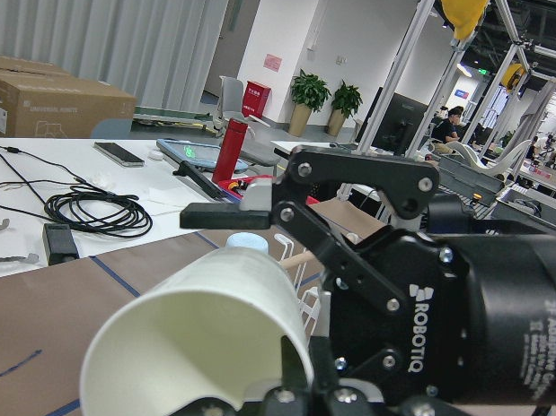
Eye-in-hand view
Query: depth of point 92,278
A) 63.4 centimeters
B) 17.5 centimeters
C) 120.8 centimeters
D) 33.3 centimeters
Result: A)
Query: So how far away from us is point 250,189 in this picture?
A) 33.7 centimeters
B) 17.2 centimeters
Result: B)
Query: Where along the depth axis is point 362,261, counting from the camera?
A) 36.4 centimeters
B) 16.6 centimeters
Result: B)
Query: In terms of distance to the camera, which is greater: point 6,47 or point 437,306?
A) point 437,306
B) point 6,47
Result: B)
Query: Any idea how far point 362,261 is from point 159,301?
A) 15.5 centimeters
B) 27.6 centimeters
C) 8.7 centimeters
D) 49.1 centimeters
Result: C)
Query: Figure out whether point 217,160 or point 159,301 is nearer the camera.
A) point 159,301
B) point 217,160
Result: A)
